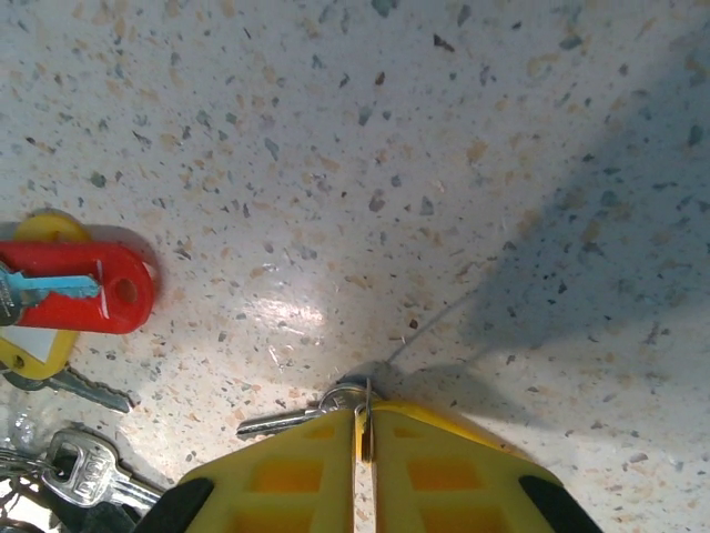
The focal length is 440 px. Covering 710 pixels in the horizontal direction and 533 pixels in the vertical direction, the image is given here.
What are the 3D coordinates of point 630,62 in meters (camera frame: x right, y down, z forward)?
(0.045, -0.034, 0.071)

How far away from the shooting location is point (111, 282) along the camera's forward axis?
98mm

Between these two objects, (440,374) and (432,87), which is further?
(440,374)

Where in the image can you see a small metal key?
(277, 422)

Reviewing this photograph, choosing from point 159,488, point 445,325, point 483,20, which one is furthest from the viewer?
point 159,488

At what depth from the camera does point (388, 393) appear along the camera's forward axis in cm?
10.2

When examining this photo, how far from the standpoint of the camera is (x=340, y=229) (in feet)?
0.295

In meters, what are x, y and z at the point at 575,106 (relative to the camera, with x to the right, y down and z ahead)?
(0.038, -0.028, 0.074)

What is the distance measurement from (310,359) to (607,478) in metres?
0.074

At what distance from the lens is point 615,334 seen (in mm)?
87

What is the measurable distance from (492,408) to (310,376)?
4.3 centimetres

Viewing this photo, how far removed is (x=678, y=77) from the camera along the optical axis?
7.0 centimetres

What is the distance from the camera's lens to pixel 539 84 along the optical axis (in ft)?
0.243

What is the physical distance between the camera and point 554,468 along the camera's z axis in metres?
0.101

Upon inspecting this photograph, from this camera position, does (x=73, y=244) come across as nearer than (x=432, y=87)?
No

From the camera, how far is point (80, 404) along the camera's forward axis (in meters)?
0.122

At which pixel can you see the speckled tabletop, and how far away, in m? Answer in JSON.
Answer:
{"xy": [444, 167], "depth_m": 0.082}

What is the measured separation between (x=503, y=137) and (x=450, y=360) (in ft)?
0.156
